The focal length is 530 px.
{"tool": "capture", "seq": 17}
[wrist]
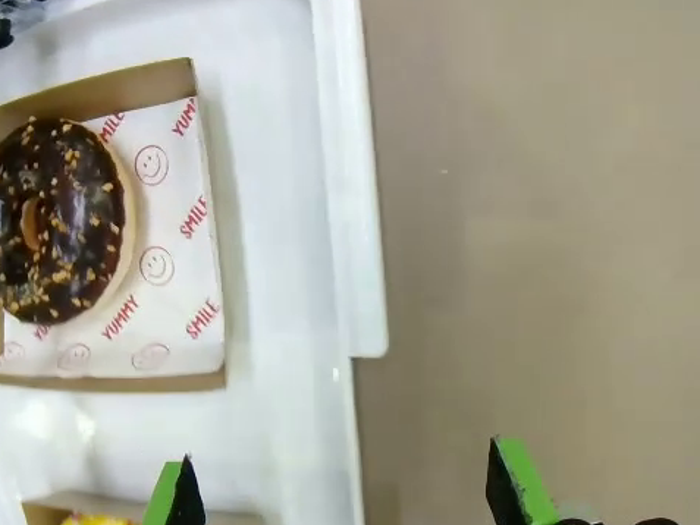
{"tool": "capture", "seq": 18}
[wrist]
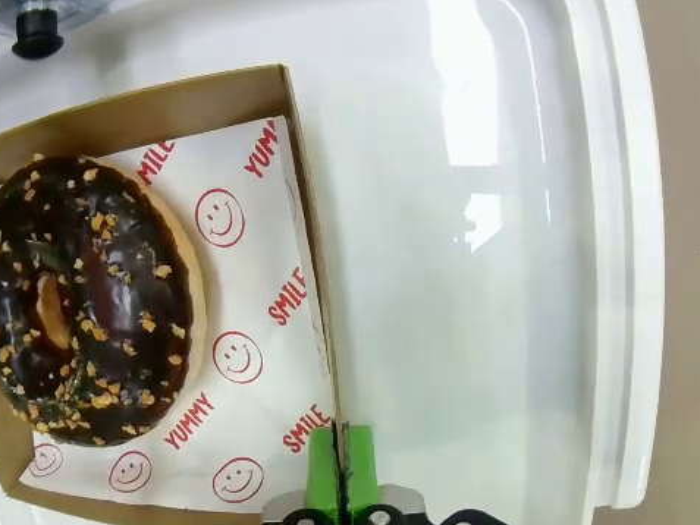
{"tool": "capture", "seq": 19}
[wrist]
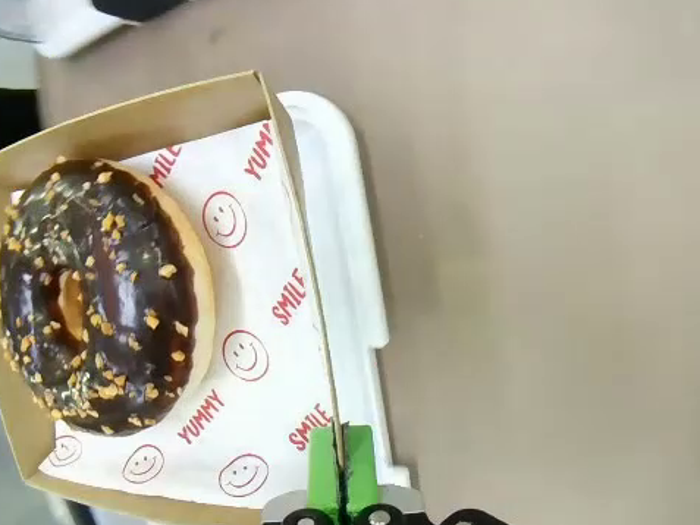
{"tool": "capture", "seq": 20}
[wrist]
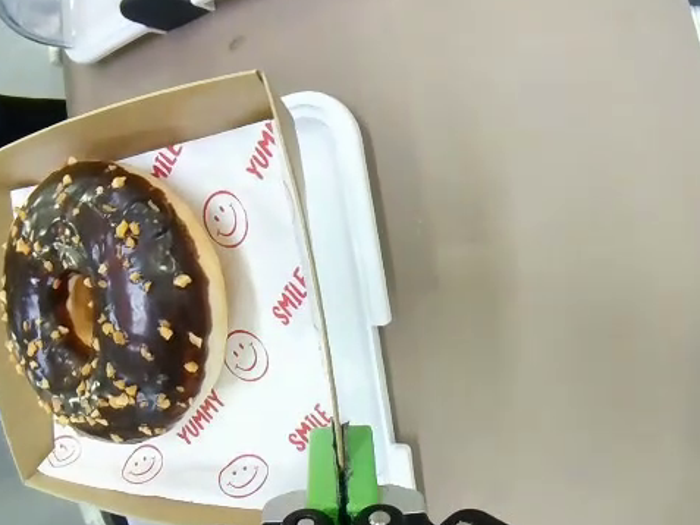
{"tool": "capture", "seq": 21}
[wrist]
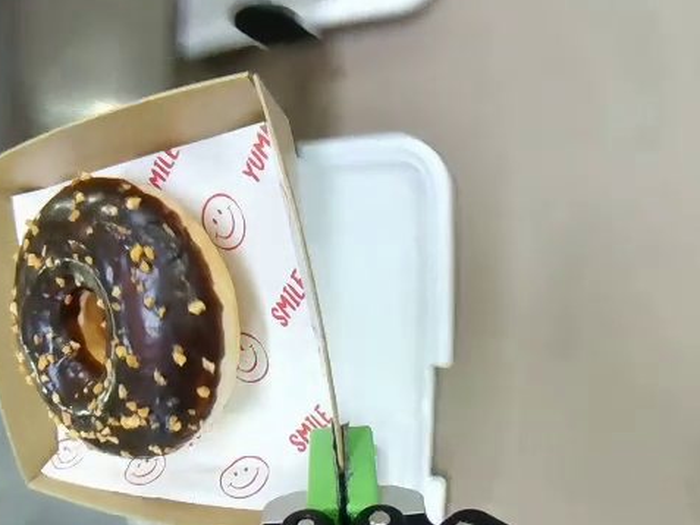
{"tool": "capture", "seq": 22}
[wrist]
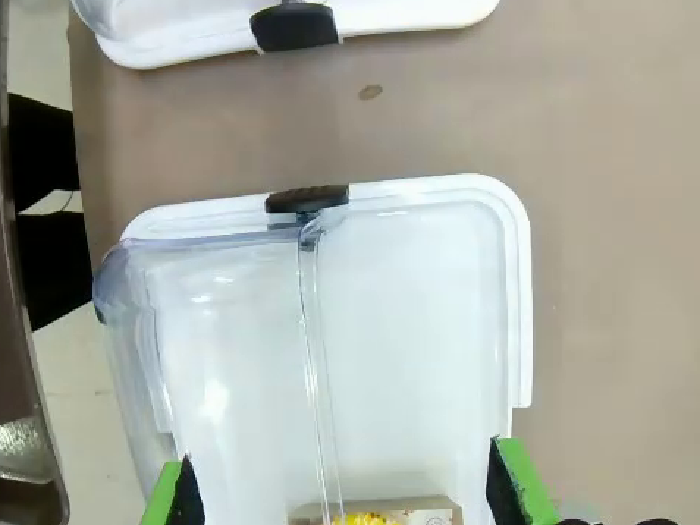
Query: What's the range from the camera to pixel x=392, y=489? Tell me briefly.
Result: Roughly 16.7 in from the viewpoint.
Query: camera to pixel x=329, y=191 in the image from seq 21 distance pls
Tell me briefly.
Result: Roughly 18.1 in from the viewpoint.
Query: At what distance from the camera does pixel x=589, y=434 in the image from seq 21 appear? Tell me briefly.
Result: About 15.3 in from the camera.
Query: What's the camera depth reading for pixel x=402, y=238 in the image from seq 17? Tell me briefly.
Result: About 8.7 in.
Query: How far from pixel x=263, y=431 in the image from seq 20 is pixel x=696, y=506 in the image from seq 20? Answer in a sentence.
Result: My estimate is 14.7 in.
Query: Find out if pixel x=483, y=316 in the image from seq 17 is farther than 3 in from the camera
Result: Yes.
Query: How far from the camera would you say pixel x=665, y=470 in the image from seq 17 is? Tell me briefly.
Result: 8.6 in or so.
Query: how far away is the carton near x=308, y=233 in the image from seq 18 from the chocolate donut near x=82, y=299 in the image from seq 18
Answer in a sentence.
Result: I get 2.5 in.
